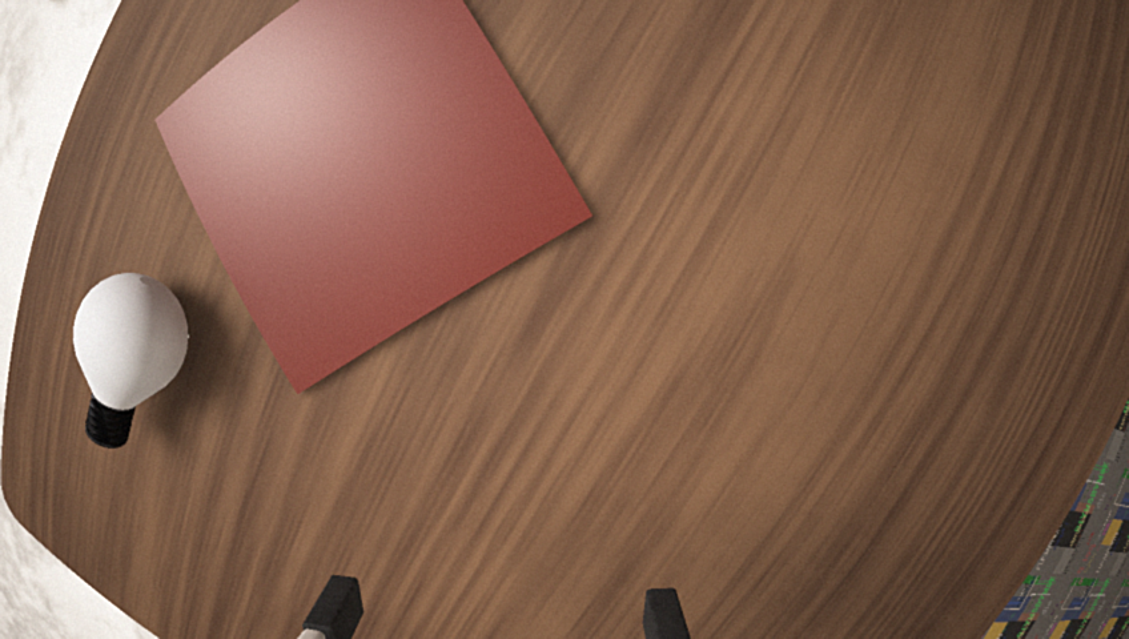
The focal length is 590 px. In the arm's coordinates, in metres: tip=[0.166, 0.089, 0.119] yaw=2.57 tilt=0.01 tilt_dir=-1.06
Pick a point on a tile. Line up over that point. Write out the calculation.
Tile: at (364, 172)
Going straight down, the gripper lands at: (522, 461)
Gap right in the picture ~ -0.046 m
Gap up in the picture ~ 0.086 m
Picture right, in the arm's axes = (cos(yaw), sin(yaw)) = (cos(2.57), sin(2.57)) = (-0.841, 0.541)
Picture up, in the arm's axes = (-sin(yaw), cos(yaw)) = (-0.541, -0.841)
Move = gap right * picture right + gap up * picture up = -0.046 * (-0.841, 0.541) + 0.086 * (-0.541, -0.841) = (-0.008, -0.097) m
New position = tip + move = (0.166, 0.089) + (-0.008, -0.097) = (0.158, -0.008) m
Length of the move = sqrt((-0.008)**2 + (-0.097)**2) = 0.097 m
Already lined up (within 0.02 m)? 0.097 >= 0.02, so no
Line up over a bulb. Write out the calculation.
Bulb: at (127, 350)
Going straight down, the gripper lands at: (522, 461)
Gap right in the picture ~ -0.110 m
Gap up in the picture ~ 0.038 m
Picture right, in the arm's axes = (cos(yaw), sin(yaw)) = (cos(2.57), sin(2.57)) = (-0.841, 0.541)
Picture up, in the arm's axes = (-sin(yaw), cos(yaw)) = (-0.541, -0.841)
Move = gap right * picture right + gap up * picture up = -0.110 * (-0.841, 0.541) + 0.038 * (-0.541, -0.841) = (0.072, -0.091) m
New position = tip + move = (0.166, 0.089) + (0.072, -0.091) = (0.238, -0.002) m
Length of the move = sqrt(0.072**2 + (-0.091)**2) = 0.116 m
Already lined up (within 0.02 m)? 0.116 >= 0.02, so no
